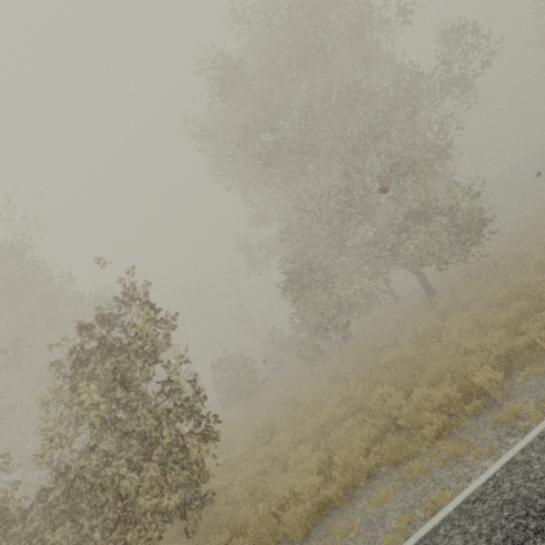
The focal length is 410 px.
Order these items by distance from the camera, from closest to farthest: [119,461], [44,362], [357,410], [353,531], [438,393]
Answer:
[353,531] < [119,461] < [438,393] < [357,410] < [44,362]

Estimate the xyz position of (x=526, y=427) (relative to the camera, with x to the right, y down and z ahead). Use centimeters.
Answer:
(358, 218, 610)

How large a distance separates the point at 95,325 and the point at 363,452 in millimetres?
5476

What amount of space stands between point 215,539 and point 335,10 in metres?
19.6

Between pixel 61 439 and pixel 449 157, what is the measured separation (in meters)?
20.3

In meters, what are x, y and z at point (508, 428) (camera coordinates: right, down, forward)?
(3.48, 2.30, 6.38)

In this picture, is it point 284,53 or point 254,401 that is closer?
point 284,53

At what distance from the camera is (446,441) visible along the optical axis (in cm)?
710

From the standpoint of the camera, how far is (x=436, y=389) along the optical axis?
8377 mm

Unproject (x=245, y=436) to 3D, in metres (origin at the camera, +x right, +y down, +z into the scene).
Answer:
(-1.01, 5.81, 14.92)

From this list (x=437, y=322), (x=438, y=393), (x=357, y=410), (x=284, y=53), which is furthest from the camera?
(x=284, y=53)

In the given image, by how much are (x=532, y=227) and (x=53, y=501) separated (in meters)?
26.3

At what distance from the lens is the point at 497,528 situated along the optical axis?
14.0 ft

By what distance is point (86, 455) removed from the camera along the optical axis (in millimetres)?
10755

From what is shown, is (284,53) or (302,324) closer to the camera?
(284,53)

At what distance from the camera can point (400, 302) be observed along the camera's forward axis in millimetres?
27138

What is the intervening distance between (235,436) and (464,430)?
11.3 metres

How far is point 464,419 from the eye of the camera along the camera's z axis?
24.1 ft

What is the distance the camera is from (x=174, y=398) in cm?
891

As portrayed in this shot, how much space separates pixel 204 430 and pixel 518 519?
5.74 metres

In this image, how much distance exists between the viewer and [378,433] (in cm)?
887

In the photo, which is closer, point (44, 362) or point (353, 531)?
point (353, 531)

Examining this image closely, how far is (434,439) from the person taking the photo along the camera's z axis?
23.3ft
